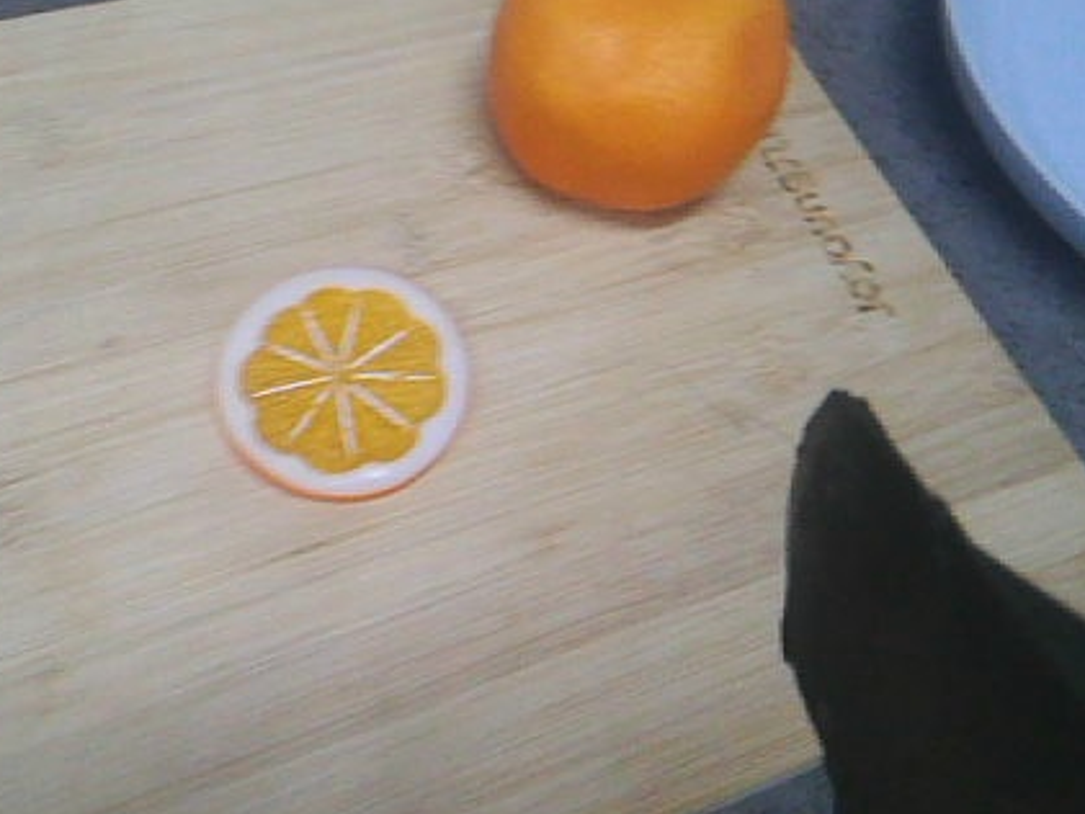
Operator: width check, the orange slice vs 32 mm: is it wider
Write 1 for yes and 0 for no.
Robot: 1
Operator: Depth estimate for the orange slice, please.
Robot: 285 mm
